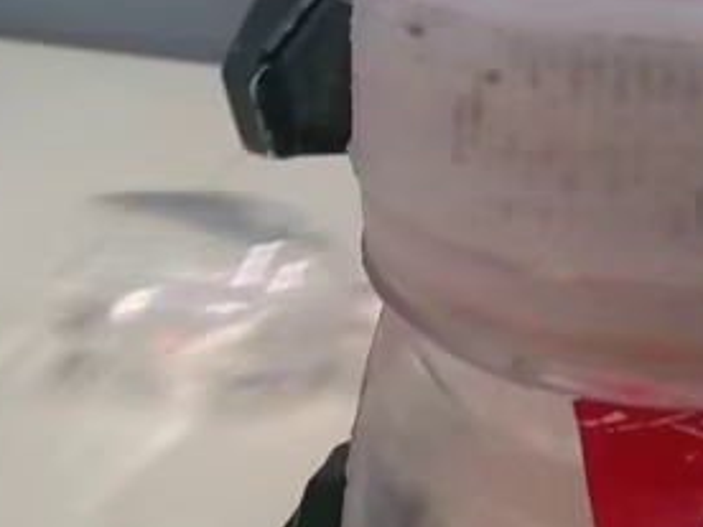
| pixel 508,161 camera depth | 5.5 cm |
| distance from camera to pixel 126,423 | 36.0 cm |
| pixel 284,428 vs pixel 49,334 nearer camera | Pixel 284,428 |
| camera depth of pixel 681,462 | 5.5 cm |
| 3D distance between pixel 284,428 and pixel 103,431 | 6.0 cm |
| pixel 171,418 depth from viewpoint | 36.2 cm |
